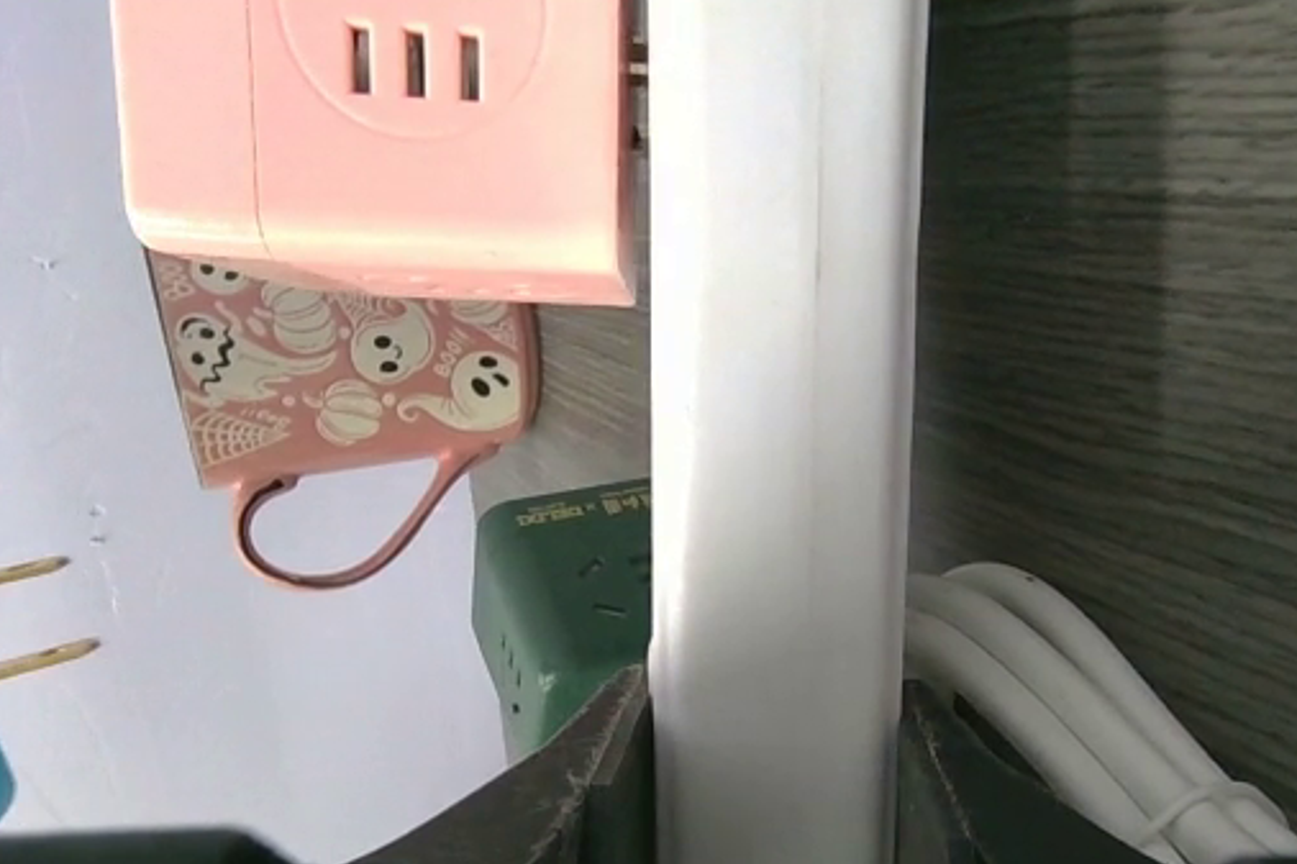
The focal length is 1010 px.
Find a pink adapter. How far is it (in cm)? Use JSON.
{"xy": [367, 126], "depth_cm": 12.4}
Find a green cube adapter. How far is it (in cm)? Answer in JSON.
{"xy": [560, 575], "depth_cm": 25.2}
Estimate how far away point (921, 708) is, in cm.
12.4
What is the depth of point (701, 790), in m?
0.119
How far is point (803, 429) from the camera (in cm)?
11.1
